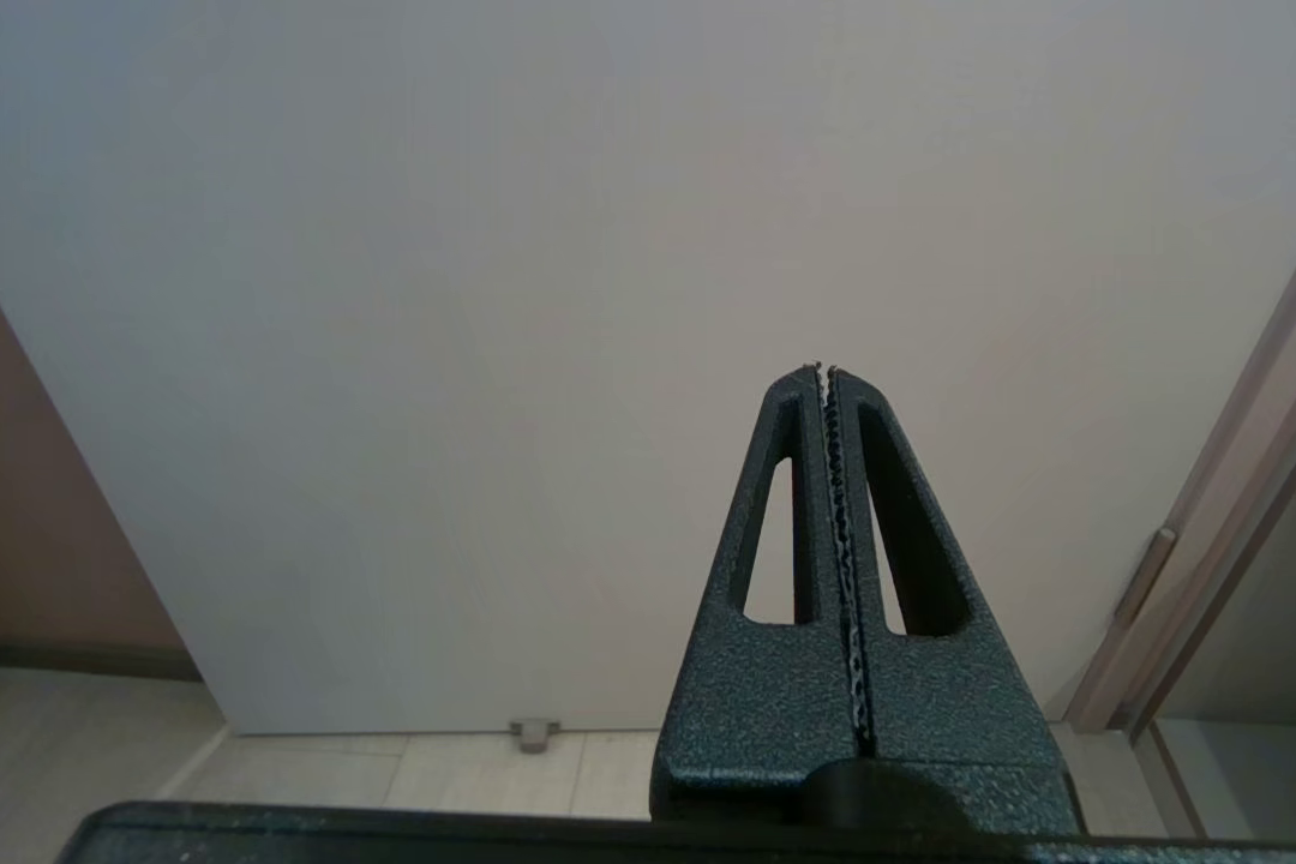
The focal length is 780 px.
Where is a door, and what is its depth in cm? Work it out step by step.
Pixel: (456, 301)
Endpoints: (34, 366), (1241, 366)
Size in the image = 1241 - 34 = 1207 px
Physical size: about 91.6 cm
Depth = focal length * physical size / size in the image = 780 * 91.6 / 1207 = 59.2 cm
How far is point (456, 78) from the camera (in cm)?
46.1
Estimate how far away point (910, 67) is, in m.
0.460
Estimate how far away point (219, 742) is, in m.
0.847
